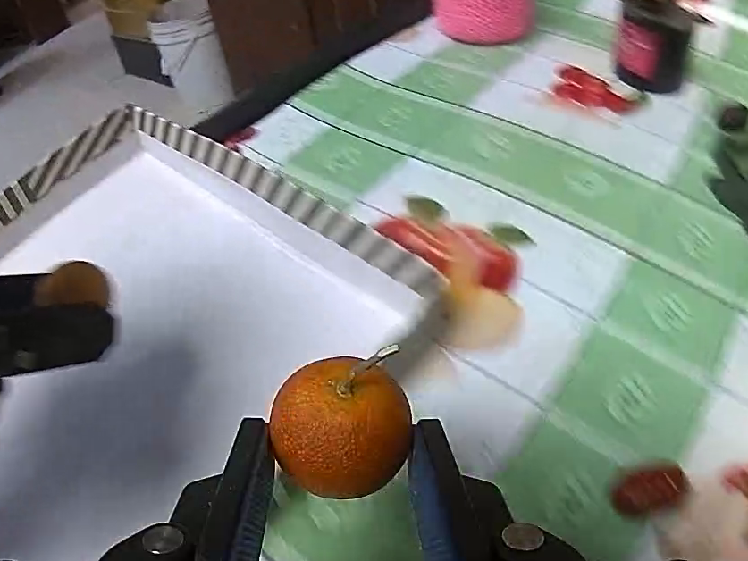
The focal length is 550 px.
Input: In a left-right flipped copy of this picture, which side would the brownish fruit at (77, 280) be on relative to the wrinkled red date at (652, 487), left or right?
Output: Right.
Input: Suppose a depth sensor's output is colored so far things are bright and near things are dark. Which of the wrinkled red date at (652, 487) or the orange at (340, 430) shows up darker?
Output: The orange.
Input: For a viewer looking at a mirror reflection of this photo, which item sits on the left-hand side, the brownish fruit at (77, 280) or the orange at (340, 430)?
Output: The orange.
Input: First claim: the orange at (340, 430) is nearer the camera than the brownish fruit at (77, 280). Second claim: the brownish fruit at (77, 280) is nearer the camera than the orange at (340, 430). Which is true, the second claim or the first claim?
Output: The first claim.
Input: If you slide a sheet of paper down over the printed photo from its top edge, which of the wrinkled red date at (652, 487) or the brownish fruit at (77, 280) gets hidden first?
Output: The brownish fruit.
Input: If x increases rightward in the image, is the image x of the wrinkled red date at (652, 487) minus the image x of the orange at (340, 430) negative or positive?
Output: Positive.
